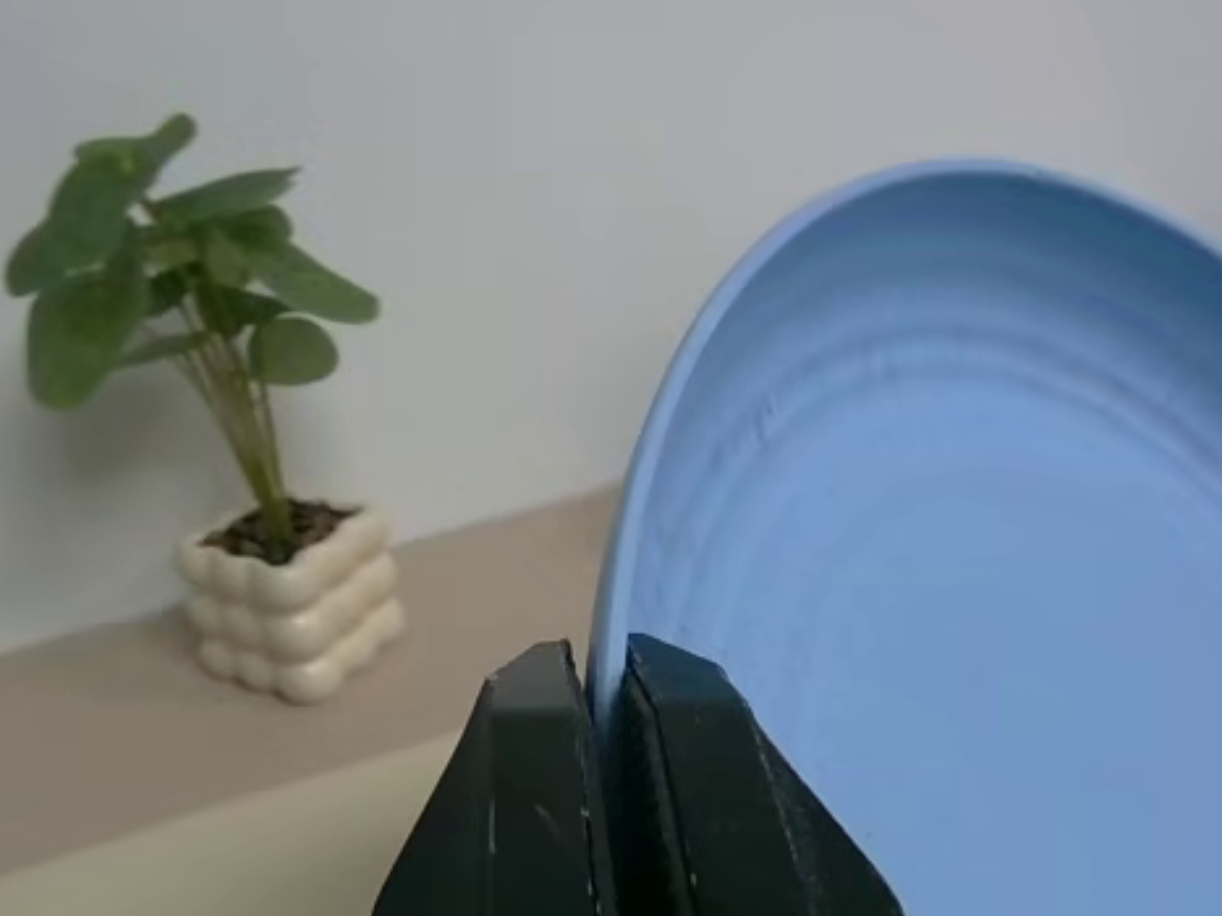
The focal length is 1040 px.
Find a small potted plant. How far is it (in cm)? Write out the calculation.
Pixel: (197, 281)
Opposite edges: (77, 146), (389, 640)
Span in the image = √((389 - 77)² + (640 - 146)²) = 584 px
Real span ≈ 28.0 cm
Depth = focal length · real span / span in the image = 1040 · 28.0 / 584 = 49.9 cm
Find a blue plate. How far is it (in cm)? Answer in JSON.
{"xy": [982, 477], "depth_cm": 15.9}
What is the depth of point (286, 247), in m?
0.49
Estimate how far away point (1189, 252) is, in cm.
16.8
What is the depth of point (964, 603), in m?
0.15
